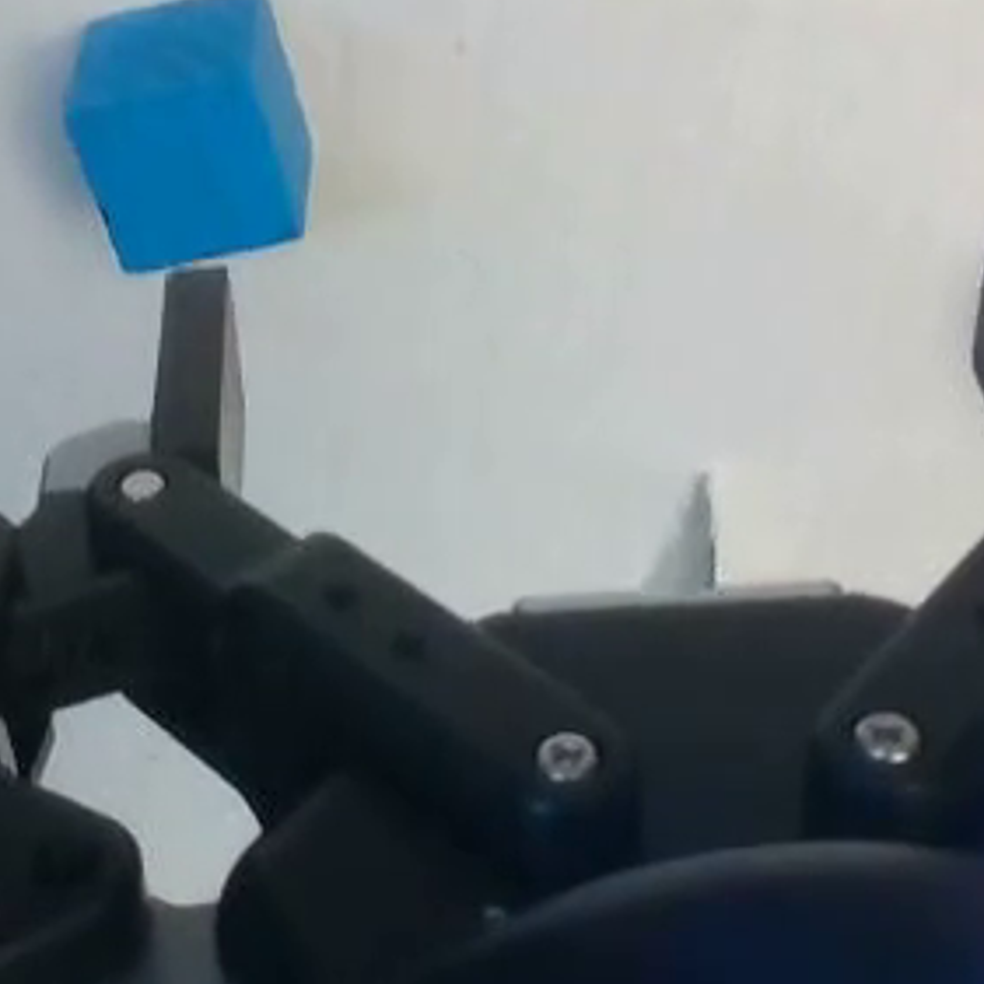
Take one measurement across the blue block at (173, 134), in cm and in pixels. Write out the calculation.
Actual size ≈ 6.0 cm
Edges: (82, 157), (299, 103)
Size in the image = √((299 - 82)² + (157 - 103)²) = 224 px
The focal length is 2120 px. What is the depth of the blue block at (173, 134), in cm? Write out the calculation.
Depth = focal length · actual size / size in the image = 2120 · 6.0 / 224 = 56.8 cm
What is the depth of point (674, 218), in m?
0.593
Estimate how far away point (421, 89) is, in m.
0.571
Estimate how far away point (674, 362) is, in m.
0.624
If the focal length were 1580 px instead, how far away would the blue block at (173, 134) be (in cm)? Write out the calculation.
Depth = focal length · actual size / size in the image = 1580 · 6.0 / 224 = 42.3 cm
